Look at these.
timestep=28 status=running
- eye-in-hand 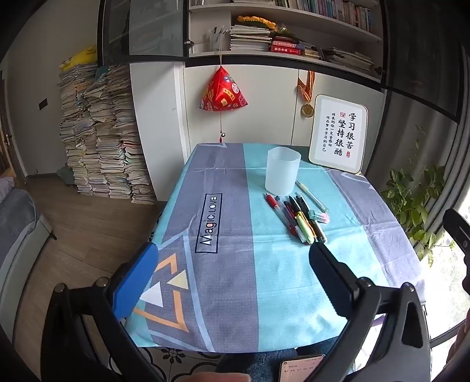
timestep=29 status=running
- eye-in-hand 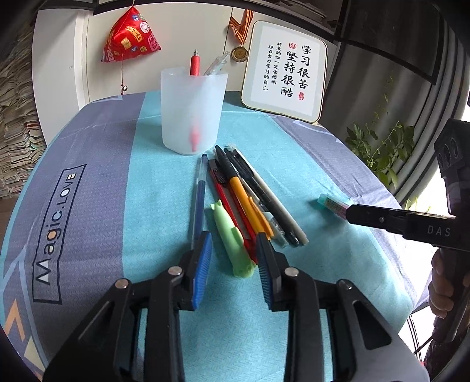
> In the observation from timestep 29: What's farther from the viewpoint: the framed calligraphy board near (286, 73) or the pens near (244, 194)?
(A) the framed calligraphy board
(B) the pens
(A) the framed calligraphy board
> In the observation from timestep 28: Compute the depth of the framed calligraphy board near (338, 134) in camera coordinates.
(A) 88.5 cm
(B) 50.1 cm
(B) 50.1 cm
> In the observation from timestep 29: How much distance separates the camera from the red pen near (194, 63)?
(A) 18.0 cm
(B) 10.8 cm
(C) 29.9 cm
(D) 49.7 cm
(A) 18.0 cm
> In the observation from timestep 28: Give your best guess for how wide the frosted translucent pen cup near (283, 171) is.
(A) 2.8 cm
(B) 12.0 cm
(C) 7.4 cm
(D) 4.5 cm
(C) 7.4 cm
